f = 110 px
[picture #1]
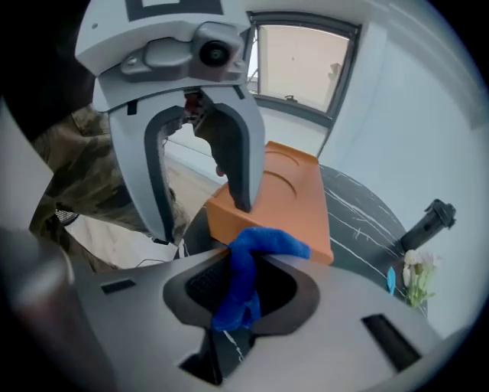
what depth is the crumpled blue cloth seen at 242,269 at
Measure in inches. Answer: 2.7 inches.
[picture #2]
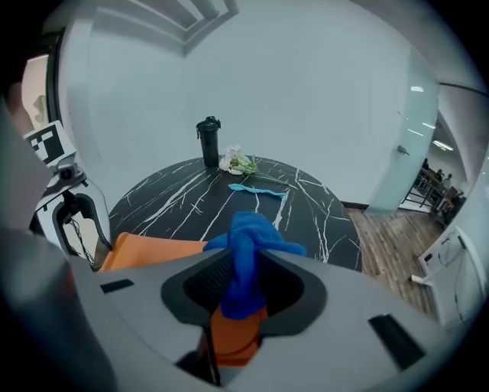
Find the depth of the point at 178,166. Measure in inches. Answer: 20.4 inches.
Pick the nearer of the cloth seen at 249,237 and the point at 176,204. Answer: The cloth seen at 249,237.
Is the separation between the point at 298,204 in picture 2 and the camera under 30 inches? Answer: Yes.
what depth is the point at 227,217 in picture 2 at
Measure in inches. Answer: 10.9 inches.
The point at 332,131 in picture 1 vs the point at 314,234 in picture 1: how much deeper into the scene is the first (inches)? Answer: 24.2 inches.
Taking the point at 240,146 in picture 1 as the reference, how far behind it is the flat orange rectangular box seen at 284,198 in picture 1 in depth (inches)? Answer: 1.3 inches.
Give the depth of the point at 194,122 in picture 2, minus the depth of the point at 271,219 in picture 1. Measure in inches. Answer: 34.3 inches.
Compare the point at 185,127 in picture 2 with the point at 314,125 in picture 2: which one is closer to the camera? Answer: The point at 314,125 in picture 2.
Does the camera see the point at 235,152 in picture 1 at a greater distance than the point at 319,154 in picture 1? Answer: No.
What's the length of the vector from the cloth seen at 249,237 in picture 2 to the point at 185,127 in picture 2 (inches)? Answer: 51.2 inches.
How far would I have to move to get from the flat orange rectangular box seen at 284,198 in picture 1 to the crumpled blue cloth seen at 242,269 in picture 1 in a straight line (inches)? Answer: 3.8 inches.
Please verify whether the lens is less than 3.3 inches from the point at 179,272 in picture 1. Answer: Yes.
